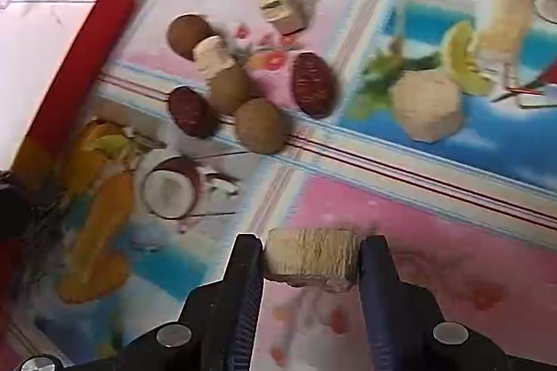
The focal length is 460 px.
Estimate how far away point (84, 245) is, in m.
0.20
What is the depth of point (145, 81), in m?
0.23
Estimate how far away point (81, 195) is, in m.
0.21
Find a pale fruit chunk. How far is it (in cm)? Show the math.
Pixel: (429, 101)
Opposite edges: (424, 70), (430, 142)
Apparent span = √((430 − 424)² + (142 − 70)²) = 72 px
Real span ≈ 2.7 cm
Depth = focal length × real span / apparent span = 460 × 2.7 / 72 = 17.2 cm
